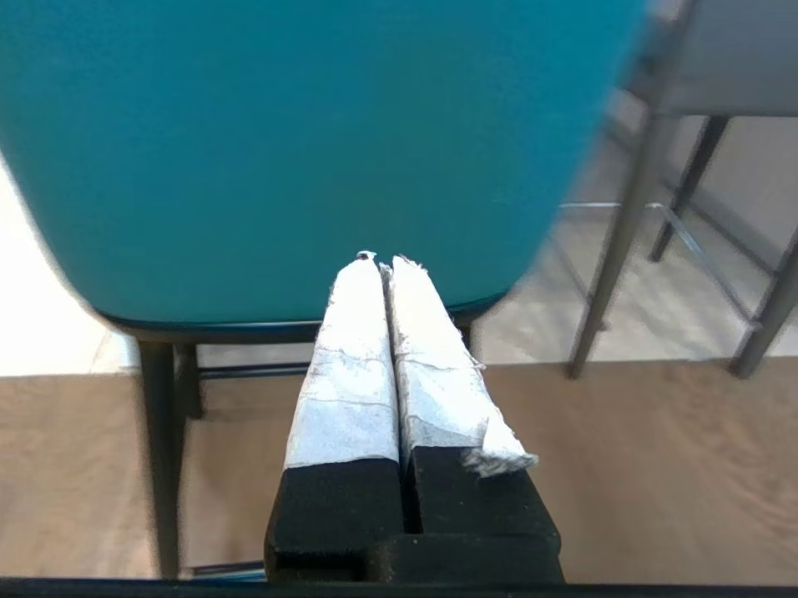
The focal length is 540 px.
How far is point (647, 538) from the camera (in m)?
0.87
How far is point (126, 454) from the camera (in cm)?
98.1
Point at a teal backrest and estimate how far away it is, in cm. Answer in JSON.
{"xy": [244, 138], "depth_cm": 27.4}
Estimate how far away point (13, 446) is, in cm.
98.5
